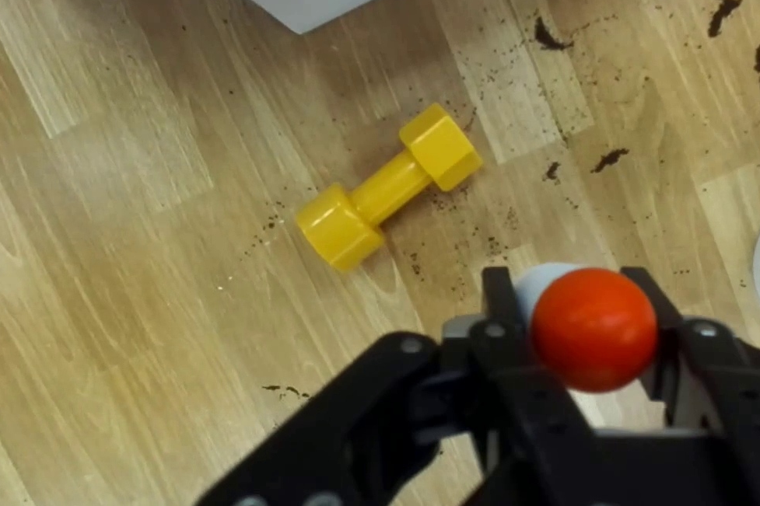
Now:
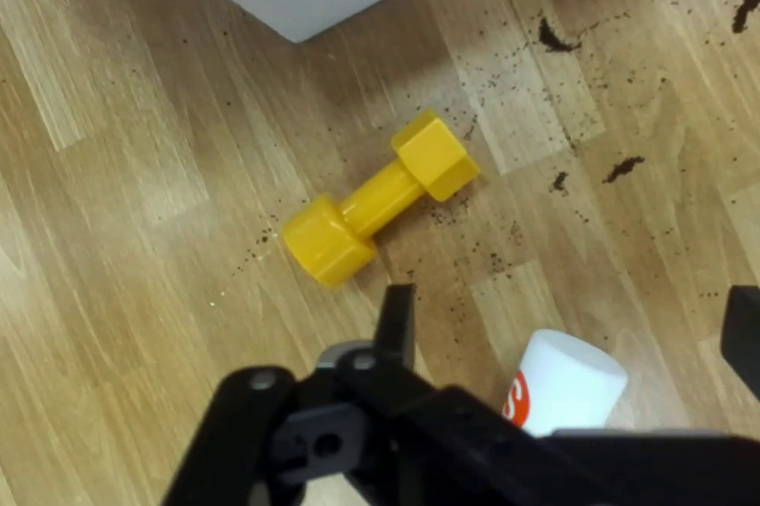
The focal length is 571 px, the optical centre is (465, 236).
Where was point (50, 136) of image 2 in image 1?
[42, 122]
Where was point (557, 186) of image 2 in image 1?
[550, 175]
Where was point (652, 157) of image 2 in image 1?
[635, 149]
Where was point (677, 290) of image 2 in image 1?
[655, 268]
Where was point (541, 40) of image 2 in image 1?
[537, 38]
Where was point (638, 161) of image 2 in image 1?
[622, 152]
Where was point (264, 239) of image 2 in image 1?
[271, 225]
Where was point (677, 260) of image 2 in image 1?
[655, 241]
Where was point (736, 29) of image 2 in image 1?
[711, 33]
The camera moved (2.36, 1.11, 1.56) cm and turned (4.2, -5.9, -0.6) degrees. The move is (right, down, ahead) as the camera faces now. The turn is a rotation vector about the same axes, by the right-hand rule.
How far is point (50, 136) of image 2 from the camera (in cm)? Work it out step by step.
Same point in image 1: (42, 122)
Lens distortion: small
With the camera's turn undone = (42, 122) rotated by (-4.2, 5.9, 0.6) degrees = (132, 167)
Disparity in x = 132 - 50 = 82 px
Pixels from centre = 132 - 465 = -333 px
Depth = (focal length * move right - pixels from centre * move ahead) / disparity = (571 * 2.36 - (-333) * 1.56) / 82 = (1347.56 - (-519.48)) / 82 = 1867.04 / 82 = 22.8 cm
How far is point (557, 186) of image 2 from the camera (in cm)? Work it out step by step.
Same point in image 1: (550, 175)
Lens distortion: small
With the camera's turn undone = (550, 175) rotated by (-4.2, 5.9, 0.6) degrees = (611, 217)
Disparity in x = 611 - 557 = 54 px
Pixels from centre = 611 - 465 = 146 px
Depth = (focal length * move right - pixels from centre * move ahead) / disparity = (571 * 2.36 - 146 * 1.56) / 54 = (1347.56 - 227.76) / 54 = 1119.8 / 54 = 20.7 cm
